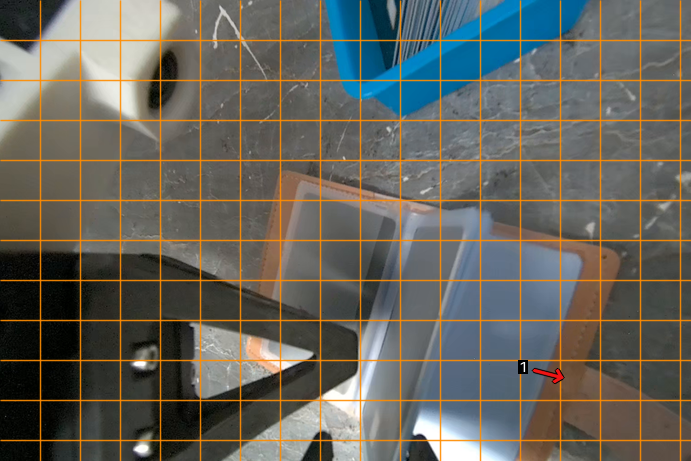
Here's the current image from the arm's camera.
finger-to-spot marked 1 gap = 8 centimeters
